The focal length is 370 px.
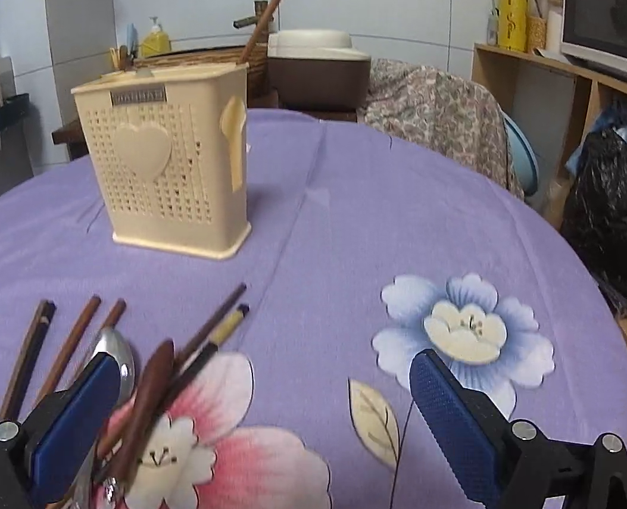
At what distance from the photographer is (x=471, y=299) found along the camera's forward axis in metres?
0.270

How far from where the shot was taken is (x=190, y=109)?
0.752 feet

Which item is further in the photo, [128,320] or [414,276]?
[414,276]

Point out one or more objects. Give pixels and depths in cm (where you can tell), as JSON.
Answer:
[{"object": "round worktop", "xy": [384, 235], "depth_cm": 34.2}, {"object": "white microwave", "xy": [622, 21]}]

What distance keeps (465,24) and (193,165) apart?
1.236m

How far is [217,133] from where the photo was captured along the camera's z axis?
0.794ft

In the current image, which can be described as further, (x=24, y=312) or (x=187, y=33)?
(x=187, y=33)

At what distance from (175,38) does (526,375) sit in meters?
1.307

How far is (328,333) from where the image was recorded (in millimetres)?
242

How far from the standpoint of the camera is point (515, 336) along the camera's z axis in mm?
238

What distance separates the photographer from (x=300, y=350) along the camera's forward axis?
228 millimetres

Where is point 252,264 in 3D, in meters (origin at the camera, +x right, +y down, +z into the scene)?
(-0.050, 0.008, 0.299)

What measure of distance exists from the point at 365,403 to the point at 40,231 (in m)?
0.375

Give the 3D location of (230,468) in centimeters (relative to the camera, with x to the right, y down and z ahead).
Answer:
(-3.8, 10.9, 15.9)

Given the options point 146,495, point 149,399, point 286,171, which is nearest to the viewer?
point 146,495

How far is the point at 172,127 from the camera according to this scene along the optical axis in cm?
24.0

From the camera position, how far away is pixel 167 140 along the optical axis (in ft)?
0.806

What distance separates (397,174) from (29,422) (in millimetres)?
457
